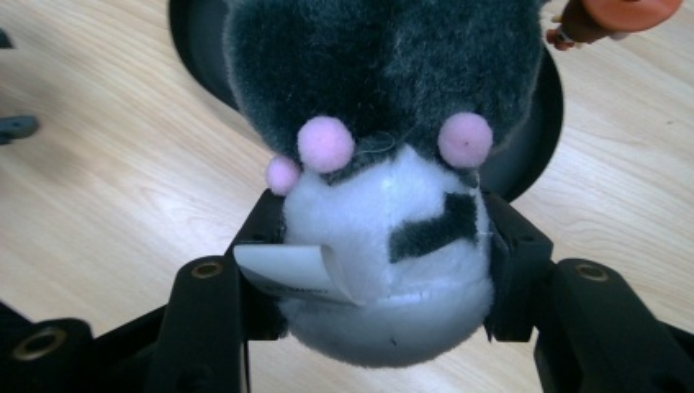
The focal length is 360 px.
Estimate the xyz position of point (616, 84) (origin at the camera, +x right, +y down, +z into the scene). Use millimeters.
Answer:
(200, -83, 262)

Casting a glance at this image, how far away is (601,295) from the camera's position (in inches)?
2.38

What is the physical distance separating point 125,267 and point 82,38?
192 mm

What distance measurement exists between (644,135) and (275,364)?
1.066 ft

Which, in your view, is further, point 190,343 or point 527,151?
point 527,151

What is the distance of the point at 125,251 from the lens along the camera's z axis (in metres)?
0.28

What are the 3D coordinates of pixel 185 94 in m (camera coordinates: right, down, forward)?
(-0.128, -0.082, 0.283)

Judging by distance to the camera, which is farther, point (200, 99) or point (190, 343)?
point (200, 99)

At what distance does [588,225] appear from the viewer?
0.26m

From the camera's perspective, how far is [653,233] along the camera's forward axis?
0.847 ft

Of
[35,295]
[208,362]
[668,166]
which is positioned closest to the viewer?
[208,362]

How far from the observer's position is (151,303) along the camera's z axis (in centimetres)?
28.1

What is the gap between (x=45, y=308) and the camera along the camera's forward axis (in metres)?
0.29

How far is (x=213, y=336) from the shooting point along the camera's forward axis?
5.2 cm

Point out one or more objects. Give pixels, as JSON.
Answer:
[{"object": "white tag", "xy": [295, 274]}, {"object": "plush toy", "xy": [385, 203]}]

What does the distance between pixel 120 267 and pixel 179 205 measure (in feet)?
0.23

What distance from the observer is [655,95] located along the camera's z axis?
260 mm

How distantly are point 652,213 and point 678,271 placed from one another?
0.147ft
